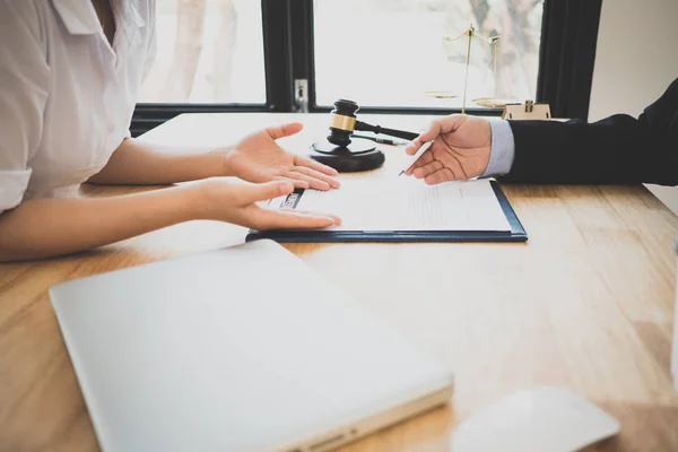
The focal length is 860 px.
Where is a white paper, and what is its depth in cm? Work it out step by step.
Position in the image: (405, 206)
Endpoints: (271, 201), (502, 210)
Size in pixels = √((502 - 271)² + (210 - 201)²) = 231 px
True size ≈ 27.5 cm
Depth = focal length × true size / size in pixels = 860 × 27.5 / 231 = 102.4 cm
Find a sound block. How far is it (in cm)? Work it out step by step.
Position in the image: (348, 155)
Endpoints: (311, 154), (384, 158)
Size in pixels = √((384 - 311)² + (158 - 154)²) = 73 px
True size ≈ 10.1 cm
Depth = focal length × true size / size in pixels = 860 × 10.1 / 73 = 119.0 cm
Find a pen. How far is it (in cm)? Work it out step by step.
Position in the image: (382, 140)
Endpoints: (351, 135), (407, 144)
Size in pixels = √((407 - 351)² + (144 - 135)²) = 57 px
True size ≈ 8.7 cm
Depth = focal length × true size / size in pixels = 860 × 8.7 / 57 = 131.3 cm
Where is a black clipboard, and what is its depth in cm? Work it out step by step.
Position in the image: (401, 235)
Endpoints: (245, 240), (521, 224)
Size in pixels = √((521 - 245)² + (240 - 224)²) = 276 px
True size ≈ 30.1 cm
Depth = focal length × true size / size in pixels = 860 × 30.1 / 276 = 93.8 cm
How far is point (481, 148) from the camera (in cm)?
113.2
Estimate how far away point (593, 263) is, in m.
0.88
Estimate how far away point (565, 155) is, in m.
1.11
